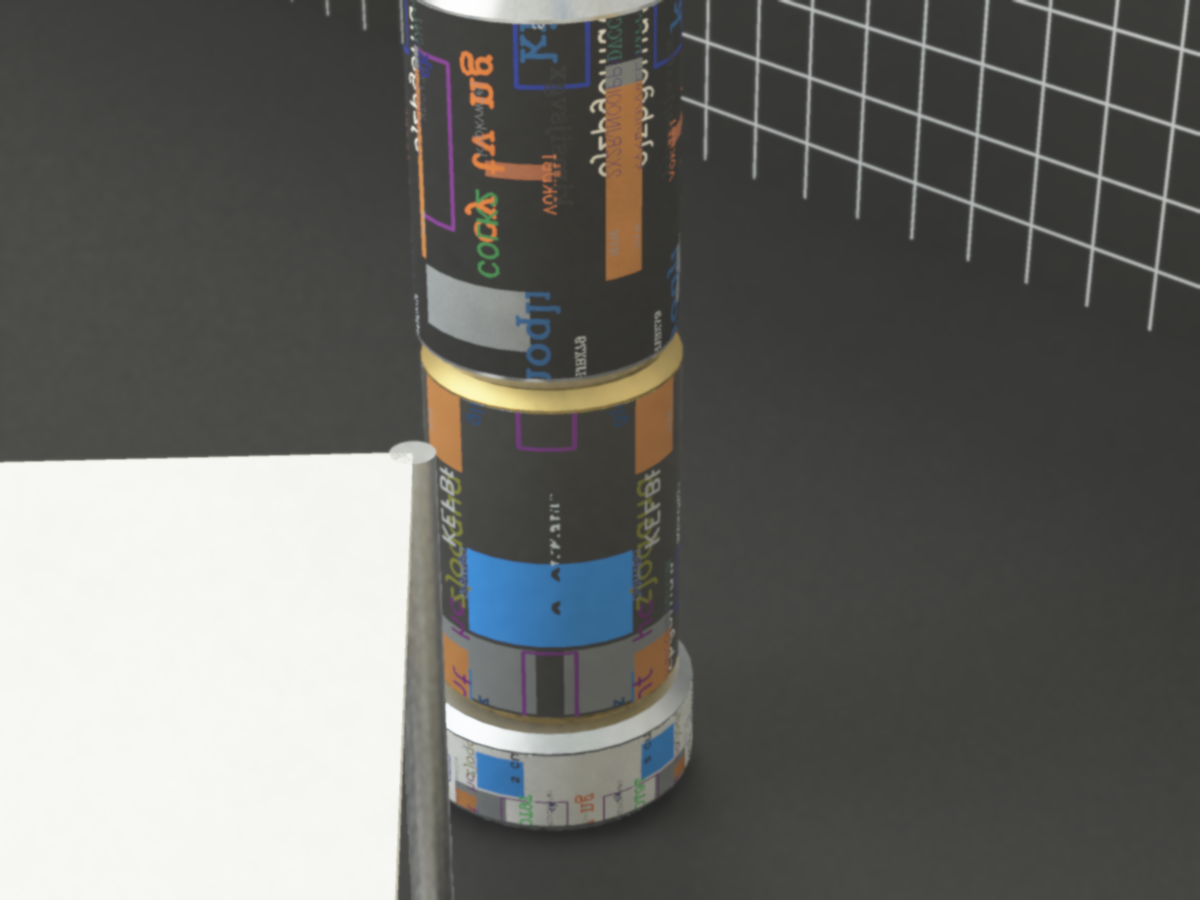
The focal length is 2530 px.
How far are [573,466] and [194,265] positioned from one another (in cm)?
44.6

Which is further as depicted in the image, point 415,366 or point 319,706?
point 415,366

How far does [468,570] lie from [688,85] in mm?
519

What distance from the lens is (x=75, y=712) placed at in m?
0.464

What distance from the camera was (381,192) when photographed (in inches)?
45.88

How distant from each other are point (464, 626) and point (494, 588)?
0.068 ft

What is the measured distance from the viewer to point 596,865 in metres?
0.737

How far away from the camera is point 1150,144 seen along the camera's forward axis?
3.302 feet

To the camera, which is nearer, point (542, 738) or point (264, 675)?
point (264, 675)

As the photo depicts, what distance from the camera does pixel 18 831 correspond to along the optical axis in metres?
0.433

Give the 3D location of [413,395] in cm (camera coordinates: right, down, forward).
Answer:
(-7.3, -2.1, 99.2)

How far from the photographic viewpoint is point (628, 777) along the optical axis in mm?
745

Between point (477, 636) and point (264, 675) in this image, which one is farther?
point (477, 636)

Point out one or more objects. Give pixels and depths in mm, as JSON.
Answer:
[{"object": "can", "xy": [558, 538], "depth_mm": 703}]

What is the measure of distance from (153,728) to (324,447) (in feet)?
1.638

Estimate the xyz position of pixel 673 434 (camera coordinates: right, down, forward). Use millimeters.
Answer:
(21, -4, 713)

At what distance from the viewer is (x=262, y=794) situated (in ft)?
1.450

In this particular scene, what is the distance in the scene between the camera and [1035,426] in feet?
3.176
